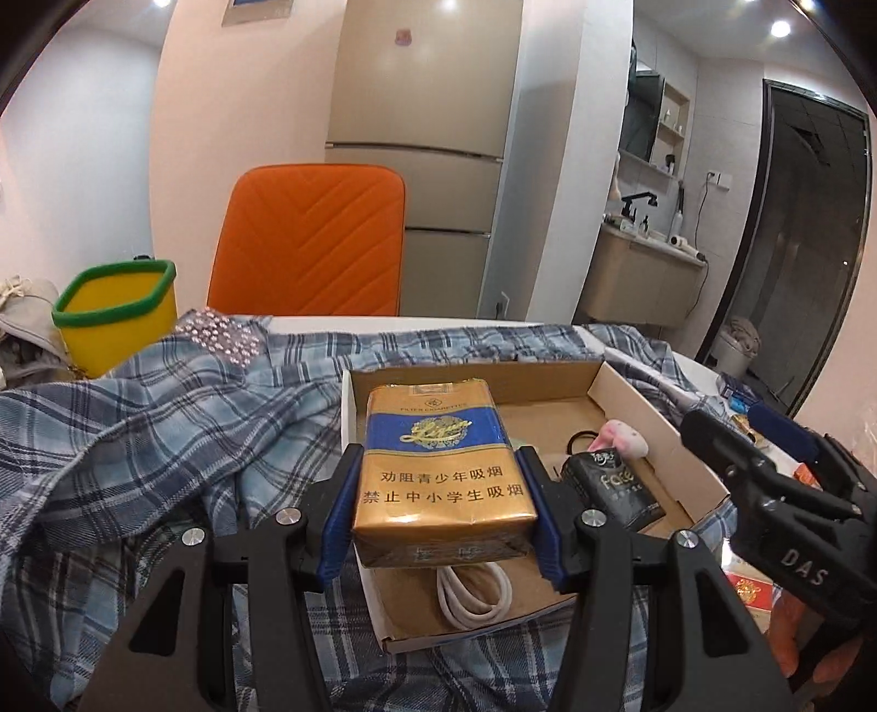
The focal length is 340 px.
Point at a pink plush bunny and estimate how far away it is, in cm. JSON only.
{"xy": [616, 434], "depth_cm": 23.3}
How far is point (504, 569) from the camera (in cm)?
16.1
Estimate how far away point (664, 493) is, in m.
0.213
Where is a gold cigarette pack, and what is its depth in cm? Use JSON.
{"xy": [443, 488], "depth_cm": 9.1}
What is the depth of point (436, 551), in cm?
8.3
